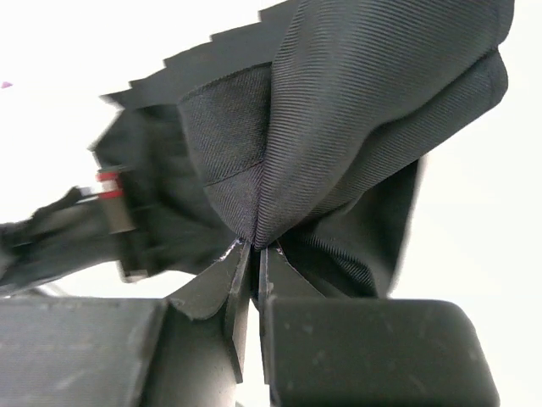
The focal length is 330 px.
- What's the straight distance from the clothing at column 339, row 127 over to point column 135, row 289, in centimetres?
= 39.2
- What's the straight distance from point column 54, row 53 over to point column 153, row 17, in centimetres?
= 19.0
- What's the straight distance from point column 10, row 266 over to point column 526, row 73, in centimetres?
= 38.2
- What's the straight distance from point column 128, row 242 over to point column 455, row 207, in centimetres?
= 26.3
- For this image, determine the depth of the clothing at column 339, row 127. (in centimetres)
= 11.8
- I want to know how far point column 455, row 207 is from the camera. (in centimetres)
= 24.5
